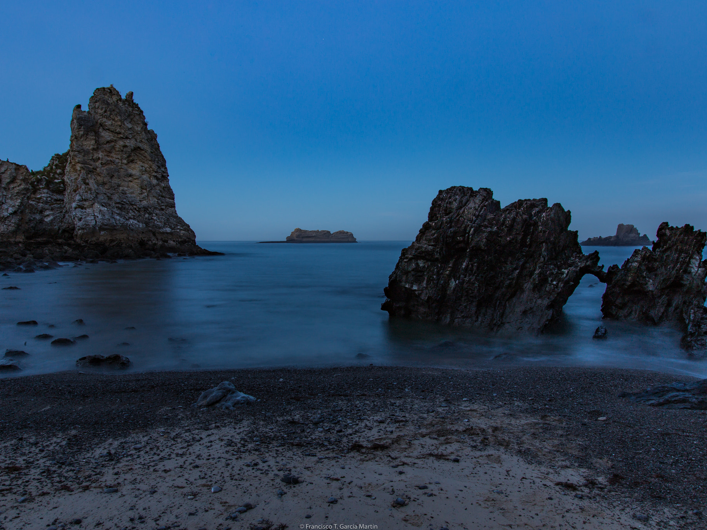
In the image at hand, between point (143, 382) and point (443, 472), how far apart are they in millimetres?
4846

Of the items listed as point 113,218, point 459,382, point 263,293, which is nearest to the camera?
point 459,382

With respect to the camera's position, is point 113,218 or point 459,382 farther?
point 113,218

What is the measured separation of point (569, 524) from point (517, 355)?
6326mm

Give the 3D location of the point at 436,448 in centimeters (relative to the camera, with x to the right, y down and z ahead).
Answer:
(79, 176, 377)

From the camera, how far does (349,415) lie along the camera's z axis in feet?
14.9

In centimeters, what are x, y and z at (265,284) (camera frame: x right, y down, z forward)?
(-538, 120, 2353)

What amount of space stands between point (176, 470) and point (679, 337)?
1183 centimetres

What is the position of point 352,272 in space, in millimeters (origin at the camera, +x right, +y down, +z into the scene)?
(-113, 620, 31550)

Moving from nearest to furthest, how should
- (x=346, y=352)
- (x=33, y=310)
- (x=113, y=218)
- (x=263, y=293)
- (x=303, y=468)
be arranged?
1. (x=303, y=468)
2. (x=346, y=352)
3. (x=33, y=310)
4. (x=263, y=293)
5. (x=113, y=218)

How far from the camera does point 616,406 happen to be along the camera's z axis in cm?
498

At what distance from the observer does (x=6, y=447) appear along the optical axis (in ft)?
12.0

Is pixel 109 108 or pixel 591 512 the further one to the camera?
pixel 109 108

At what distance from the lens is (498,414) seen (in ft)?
15.4

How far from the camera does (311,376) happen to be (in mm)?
6671

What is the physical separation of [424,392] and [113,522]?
3.92m

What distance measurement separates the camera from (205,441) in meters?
3.82

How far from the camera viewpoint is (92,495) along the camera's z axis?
9.54 ft

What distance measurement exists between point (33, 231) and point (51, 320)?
125ft

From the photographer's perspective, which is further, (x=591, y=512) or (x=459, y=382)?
(x=459, y=382)

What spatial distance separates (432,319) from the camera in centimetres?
1159

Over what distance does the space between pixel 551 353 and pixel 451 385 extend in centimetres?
426

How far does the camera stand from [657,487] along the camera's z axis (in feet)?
10.4
